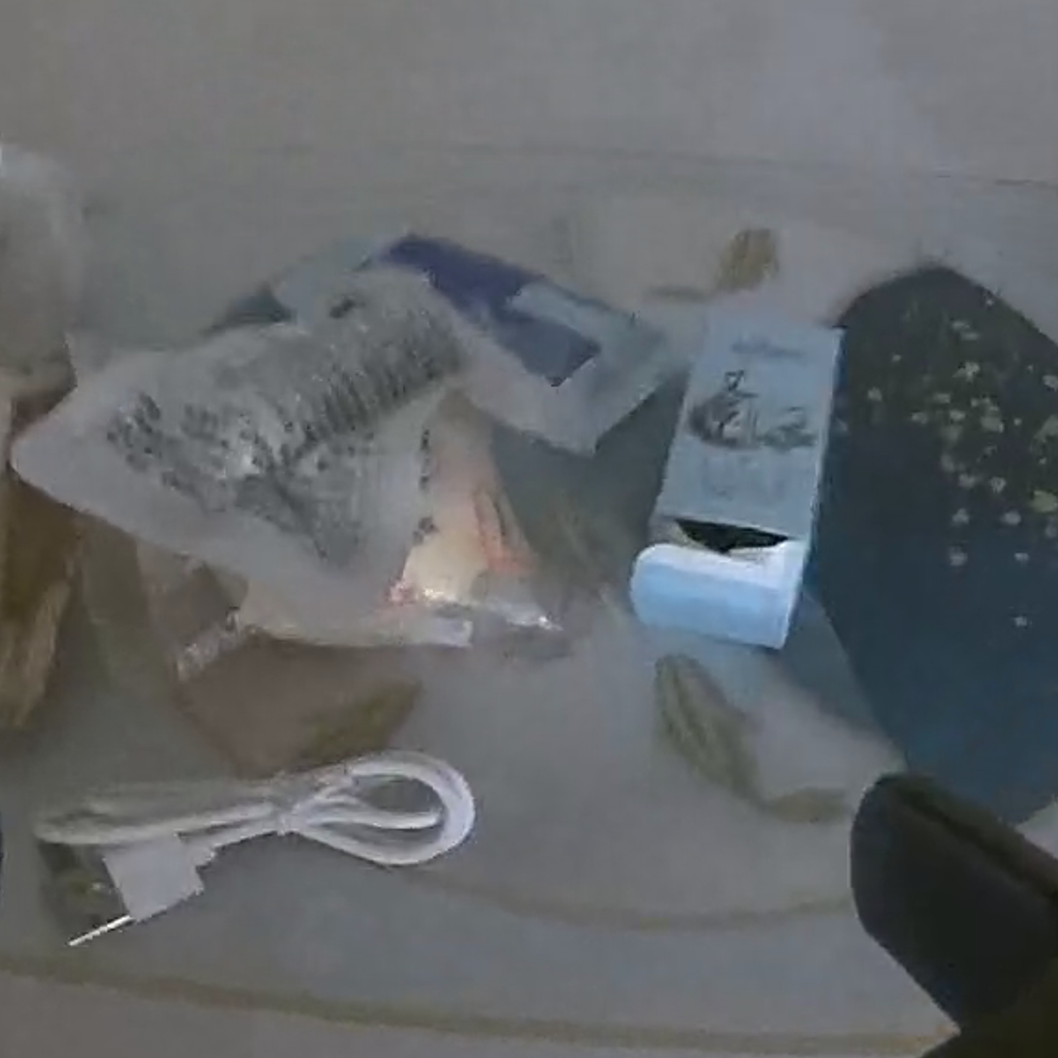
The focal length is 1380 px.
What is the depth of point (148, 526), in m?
0.230
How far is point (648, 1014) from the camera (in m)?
0.214
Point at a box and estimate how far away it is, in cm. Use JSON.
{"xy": [724, 566], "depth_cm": 24.8}
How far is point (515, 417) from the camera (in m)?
0.277
